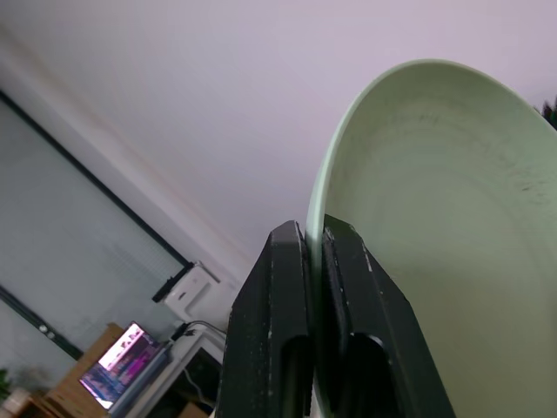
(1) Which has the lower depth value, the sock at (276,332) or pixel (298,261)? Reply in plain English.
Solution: I'd need a view that shows the sock, and this one doesn't.
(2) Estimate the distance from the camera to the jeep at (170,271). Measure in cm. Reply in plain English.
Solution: This photo doesn't show any jeep.
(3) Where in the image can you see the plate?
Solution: (435,226)
